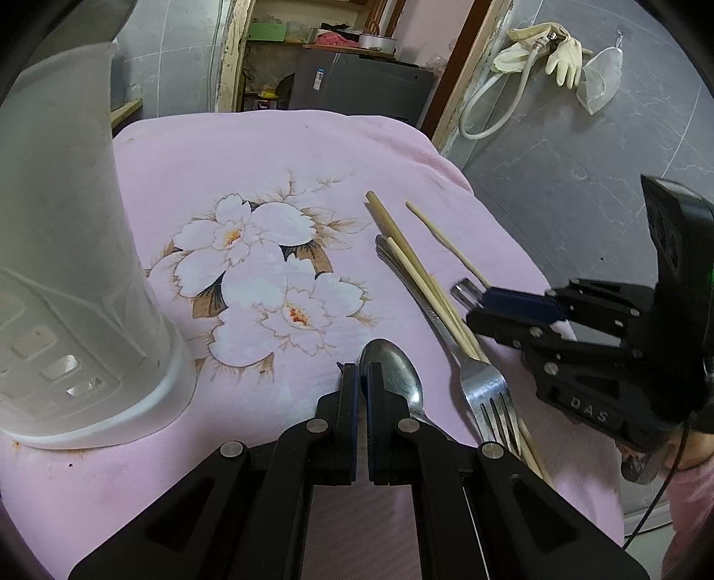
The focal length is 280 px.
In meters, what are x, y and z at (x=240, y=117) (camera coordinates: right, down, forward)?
(-0.160, -0.250, 0.287)

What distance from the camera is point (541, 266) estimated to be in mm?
688

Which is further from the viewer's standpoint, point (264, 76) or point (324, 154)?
point (264, 76)

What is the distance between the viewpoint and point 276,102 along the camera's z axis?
4.272ft

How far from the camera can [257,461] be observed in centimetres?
6.7

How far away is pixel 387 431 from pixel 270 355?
69 millimetres

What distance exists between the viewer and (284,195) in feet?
0.68

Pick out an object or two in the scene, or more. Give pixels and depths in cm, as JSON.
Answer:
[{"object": "shiny steel spoon", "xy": [392, 372], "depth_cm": 12.8}, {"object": "steel fork", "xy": [488, 393], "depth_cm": 13.0}]

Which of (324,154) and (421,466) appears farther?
(324,154)

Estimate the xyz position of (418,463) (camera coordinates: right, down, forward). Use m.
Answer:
(0.017, 0.045, 0.065)

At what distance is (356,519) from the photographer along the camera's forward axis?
0.09m

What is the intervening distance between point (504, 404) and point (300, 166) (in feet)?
0.85

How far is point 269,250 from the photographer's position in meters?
0.17

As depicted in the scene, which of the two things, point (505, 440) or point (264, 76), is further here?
point (264, 76)

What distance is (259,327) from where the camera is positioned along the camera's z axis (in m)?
0.13

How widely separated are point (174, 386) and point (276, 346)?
0.177 feet

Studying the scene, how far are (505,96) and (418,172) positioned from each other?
74.4cm

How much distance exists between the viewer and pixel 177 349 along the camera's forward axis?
94mm
